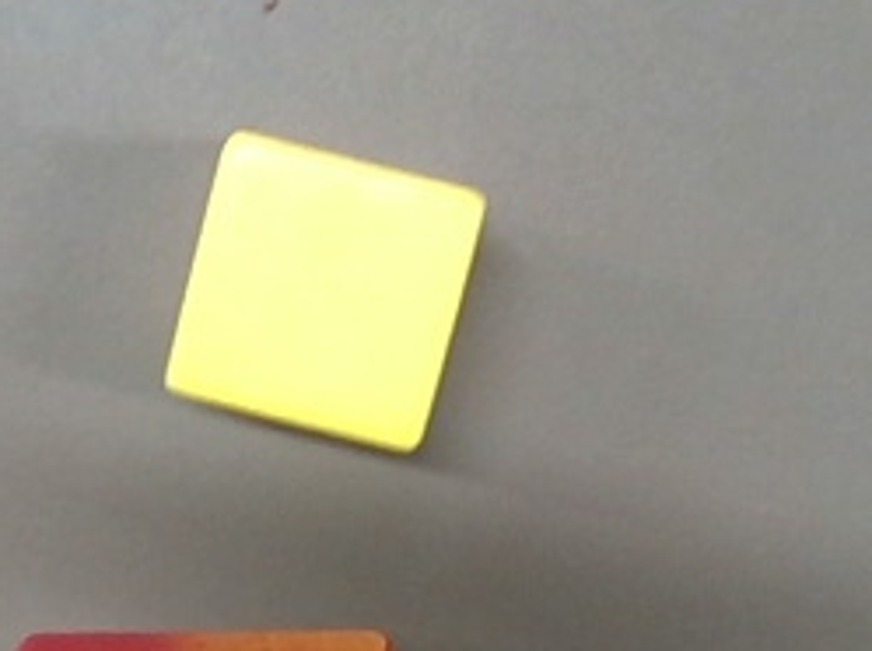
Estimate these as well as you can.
(1) The yellow cube — how wide is it in reality?
[A] 0.050 metres [B] 0.034 metres [C] 0.023 metres [D] 0.074 metres
Solution: A
(2) Give me the depth of the yellow cube.
[A] 0.180 metres [B] 0.091 metres [C] 0.128 metres [D] 0.254 metres
Solution: D
